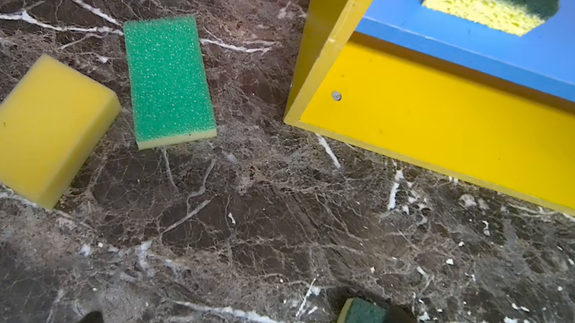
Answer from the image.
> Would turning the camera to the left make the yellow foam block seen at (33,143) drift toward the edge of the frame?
no
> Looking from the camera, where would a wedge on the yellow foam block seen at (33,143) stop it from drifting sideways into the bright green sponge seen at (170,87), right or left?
right
